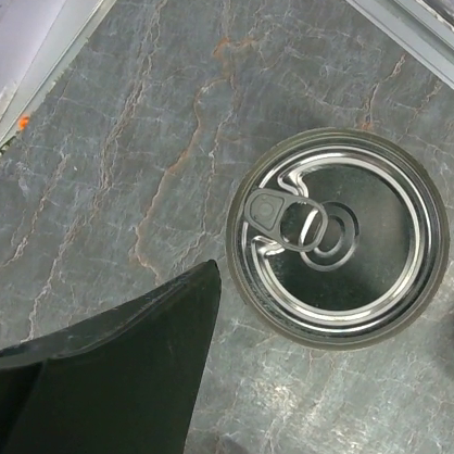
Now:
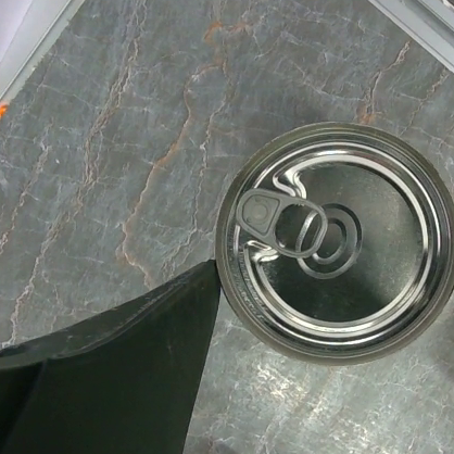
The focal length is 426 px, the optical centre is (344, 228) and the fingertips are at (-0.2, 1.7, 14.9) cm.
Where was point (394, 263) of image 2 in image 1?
[389, 256]
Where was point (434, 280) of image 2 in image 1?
[426, 272]
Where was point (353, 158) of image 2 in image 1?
[351, 160]
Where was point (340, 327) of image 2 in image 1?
[340, 315]
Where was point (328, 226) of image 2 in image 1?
[328, 222]
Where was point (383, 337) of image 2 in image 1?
[379, 324]
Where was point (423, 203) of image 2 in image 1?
[415, 202]
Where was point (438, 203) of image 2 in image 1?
[429, 202]
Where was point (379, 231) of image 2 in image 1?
[375, 227]
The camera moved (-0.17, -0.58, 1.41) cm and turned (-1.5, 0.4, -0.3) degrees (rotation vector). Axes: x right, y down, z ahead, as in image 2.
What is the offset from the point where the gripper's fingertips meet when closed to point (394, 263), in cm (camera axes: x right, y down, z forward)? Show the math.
In image 1: (389, 256)
Lens distortion: small
Without the rotation = (389, 256) rotated by (1.5, -0.4, 0.3) degrees = (386, 245)
Shift in y = 245 - 263 = -18 px
Pixels from centre = 245 - 228 = 17 px
Depth = (focal length * move down - pixels from centre * move ahead) / shift = (426 * (-0.58) - 17 * 1.41) / (-18) = (-247.08 - 23.97) / (-18) = -271.05 / (-18) = 15.1 cm
Right of the camera = (x - centre x) * depth / focal length = (394 - 344) * 15.1 / 426 = 1.8 cm
Down from the camera = (y - centre y) * depth / focal length = (263 - 228) * 15.1 / 426 = 1.2 cm
Offset = (right, down, depth) - fingertips = (1.8, 1.2, 15.1) - (-0.2, 1.7, 14.9) = (2.0, -0.5, 0.2) cm
If I closed now, would that point be between the fingertips? yes
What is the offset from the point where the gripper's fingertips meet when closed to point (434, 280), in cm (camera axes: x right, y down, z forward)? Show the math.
In image 1: (426, 272)
Lens distortion: small
Without the rotation = (426, 272) rotated by (1.5, -0.4, 0.3) degrees = (423, 261)
Shift in y = 261 - 280 = -19 px
Pixels from centre = 261 - 228 = 33 px
Depth = (focal length * move down - pixels from centre * move ahead) / shift = (426 * (-0.58) - 33 * 1.41) / (-19) = (-247.08 - 46.53) / (-19) = -293.61 / (-19) = 15.5 cm
Right of the camera = (x - centre x) * depth / focal length = (434 - 344) * 15.5 / 426 = 3.3 cm
Down from the camera = (y - centre y) * depth / focal length = (280 - 228) * 15.5 / 426 = 1.9 cm
Offset = (right, down, depth) - fingertips = (3.3, 1.9, 15.5) - (-0.2, 1.7, 14.9) = (3.5, 0.2, 0.6) cm
If I closed now, would that point be between the fingertips? maybe
